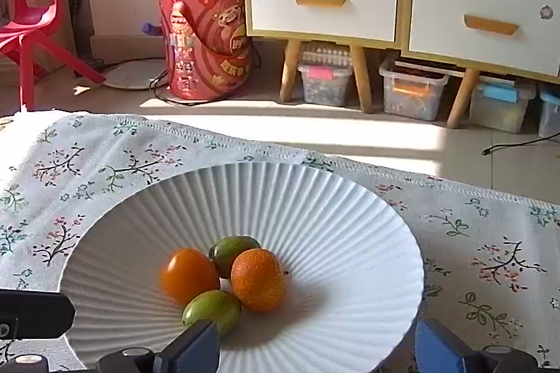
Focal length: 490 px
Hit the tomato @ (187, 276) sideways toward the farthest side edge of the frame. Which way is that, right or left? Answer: Right.
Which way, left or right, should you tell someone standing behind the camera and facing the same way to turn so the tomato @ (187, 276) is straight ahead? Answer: Left.
